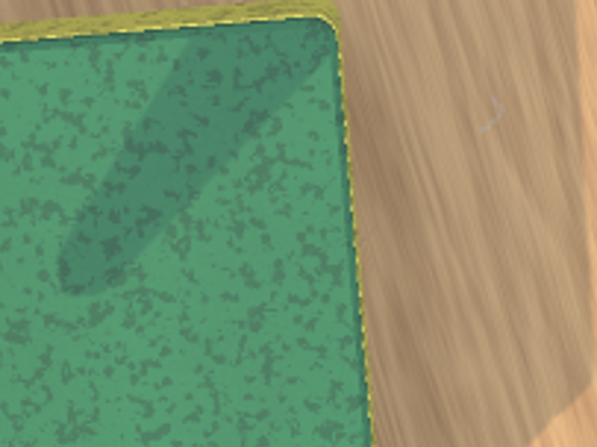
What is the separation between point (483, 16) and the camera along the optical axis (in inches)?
8.23

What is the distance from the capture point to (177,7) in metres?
0.211

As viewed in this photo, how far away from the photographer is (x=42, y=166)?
0.595 ft

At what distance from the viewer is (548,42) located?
210mm

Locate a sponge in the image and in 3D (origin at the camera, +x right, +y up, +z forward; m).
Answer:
[124,324], at (-0.024, -0.014, 0.187)

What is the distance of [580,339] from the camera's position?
8.77 inches

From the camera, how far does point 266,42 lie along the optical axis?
0.576 ft

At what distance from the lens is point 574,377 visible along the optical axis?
225mm

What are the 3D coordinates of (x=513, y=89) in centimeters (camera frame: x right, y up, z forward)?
(3.5, 2.2, 21.2)

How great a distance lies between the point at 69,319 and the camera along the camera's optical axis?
0.187 meters
